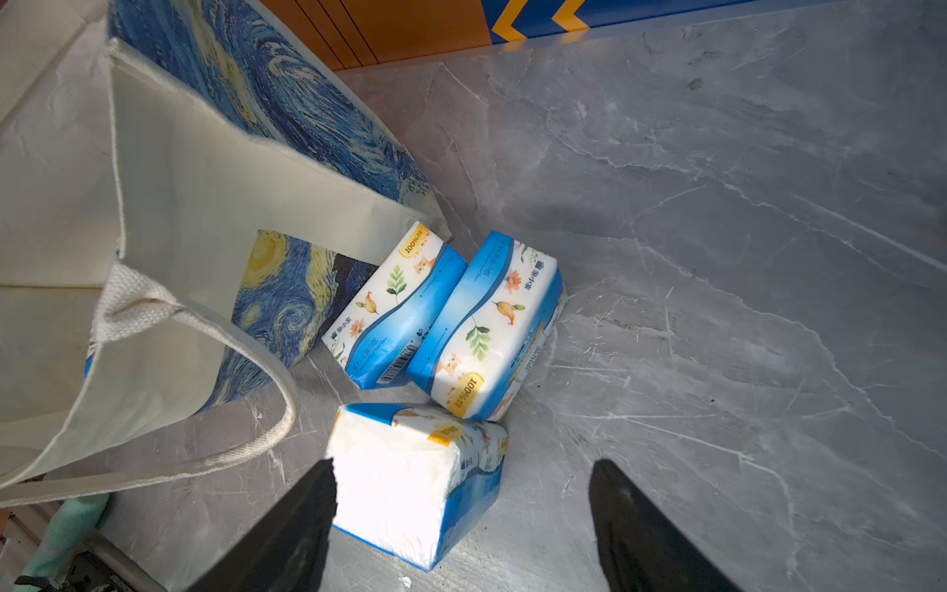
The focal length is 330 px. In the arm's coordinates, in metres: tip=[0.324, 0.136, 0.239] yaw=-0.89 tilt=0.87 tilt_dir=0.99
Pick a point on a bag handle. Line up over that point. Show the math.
Bag handle: pixel (136, 303)
Spot straight below the gripper: (551, 441)
Gap right in the picture ≈ -0.159 m
Gap up in the picture ≈ 0.061 m
Picture right, in the arm's axes = (cos(yaw), sin(yaw)) = (cos(-0.89), sin(-0.89)) = (0.629, -0.777)
Picture up, in the arm's axes = (-sin(yaw), cos(yaw)) = (0.777, 0.629)
Move = gap right × picture right + gap up × picture up = -0.159 × (0.629, -0.777) + 0.061 × (0.777, 0.629) = (-0.053, 0.162) m
Goal = tip + move = (0.324, 0.136) + (-0.053, 0.162) = (0.271, 0.298) m
Length of the move = √((-0.053)² + 0.162²) = 0.170 m
Already lined up (within 0.02 m)? 0.170 ≥ 0.02, so no
